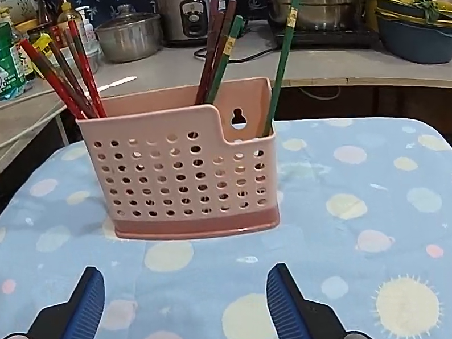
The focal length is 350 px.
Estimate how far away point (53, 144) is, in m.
0.738
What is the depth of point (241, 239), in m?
0.364
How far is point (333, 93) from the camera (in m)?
0.712
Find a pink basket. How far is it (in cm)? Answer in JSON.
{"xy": [181, 170], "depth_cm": 33.6}
